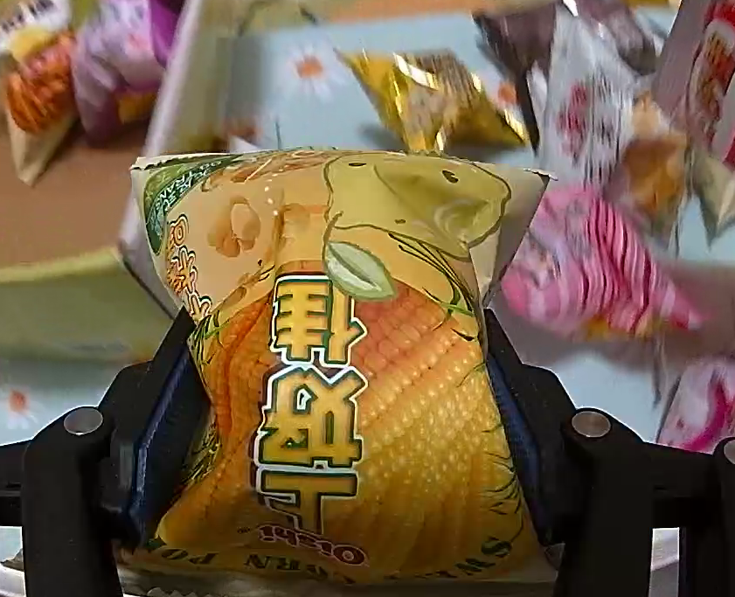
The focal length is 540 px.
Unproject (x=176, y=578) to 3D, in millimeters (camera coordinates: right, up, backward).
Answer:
(-32, -52, -83)

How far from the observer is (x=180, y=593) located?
3.30 inches

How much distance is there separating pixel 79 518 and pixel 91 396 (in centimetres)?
25.4

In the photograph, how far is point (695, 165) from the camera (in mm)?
296

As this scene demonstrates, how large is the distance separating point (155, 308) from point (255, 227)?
139 millimetres

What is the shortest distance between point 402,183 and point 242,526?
0.228 ft

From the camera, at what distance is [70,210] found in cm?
31.8

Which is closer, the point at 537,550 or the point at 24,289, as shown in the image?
the point at 537,550

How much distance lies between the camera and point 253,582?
0.277 feet

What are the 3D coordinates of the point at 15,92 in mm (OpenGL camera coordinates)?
(-238, 127, -285)

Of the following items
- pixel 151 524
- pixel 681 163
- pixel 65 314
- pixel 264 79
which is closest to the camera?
pixel 151 524

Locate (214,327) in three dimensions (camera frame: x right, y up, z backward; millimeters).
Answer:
(-26, -6, -92)

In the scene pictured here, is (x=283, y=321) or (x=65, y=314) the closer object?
(x=283, y=321)

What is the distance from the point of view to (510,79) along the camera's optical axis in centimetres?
34.8

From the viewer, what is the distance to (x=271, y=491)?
77mm

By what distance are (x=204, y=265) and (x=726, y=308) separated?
0.277 meters

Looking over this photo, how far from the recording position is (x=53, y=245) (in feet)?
1.010

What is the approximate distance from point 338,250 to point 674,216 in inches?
10.70

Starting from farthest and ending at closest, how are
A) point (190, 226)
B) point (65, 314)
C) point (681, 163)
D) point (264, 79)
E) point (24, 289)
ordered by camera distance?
point (264, 79) > point (681, 163) > point (65, 314) > point (24, 289) > point (190, 226)

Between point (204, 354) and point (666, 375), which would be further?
point (666, 375)

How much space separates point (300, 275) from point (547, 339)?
225 millimetres

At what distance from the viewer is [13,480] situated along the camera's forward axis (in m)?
0.069

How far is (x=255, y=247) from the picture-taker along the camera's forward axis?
3.77 inches
